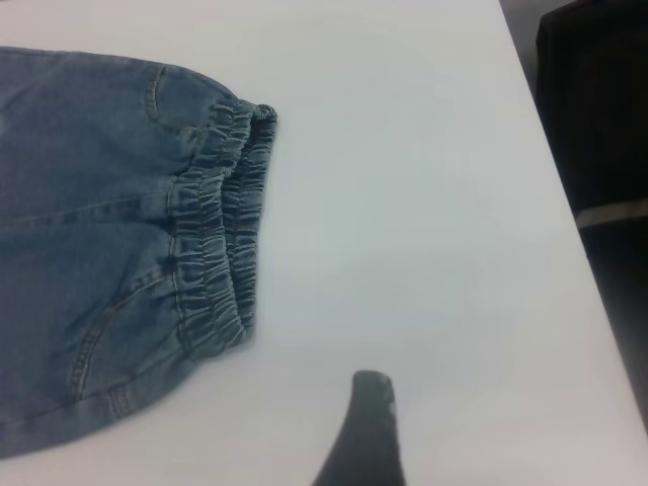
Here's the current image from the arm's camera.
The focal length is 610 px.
Prompt: Measured from the camera, is the surface at (x=279, y=241) farther than the surface at (x=252, y=32)? Return a boolean.
Response: False

Prompt: How far does the camera sit from the waistband located at (x=218, y=233)?
Response: 0.508 m, roughly.

Prompt: Is the surface at (x=182, y=238) at less than 0.24 m from the camera? Return a boolean.
Response: False

Prompt: Depth-wise, the surface at (x=414, y=148) or the surface at (x=598, y=421): which comes first?
Response: The surface at (x=598, y=421) is closer to the camera.

Prompt: Do you think the surface at (x=64, y=384) or the surface at (x=166, y=100) is closer to the camera?
Response: The surface at (x=64, y=384) is the nearer one.

